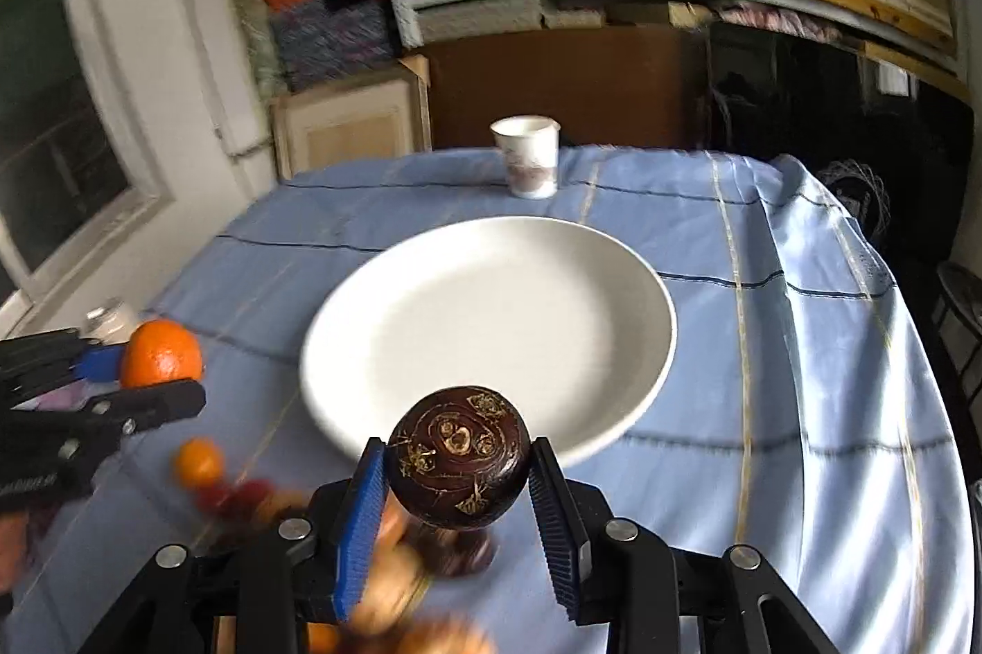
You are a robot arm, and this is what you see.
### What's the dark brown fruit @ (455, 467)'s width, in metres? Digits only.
0.038

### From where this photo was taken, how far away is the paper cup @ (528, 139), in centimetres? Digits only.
42.0

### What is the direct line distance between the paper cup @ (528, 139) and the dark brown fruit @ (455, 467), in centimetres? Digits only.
40.8

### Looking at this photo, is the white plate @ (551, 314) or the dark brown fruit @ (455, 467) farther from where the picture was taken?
white plate

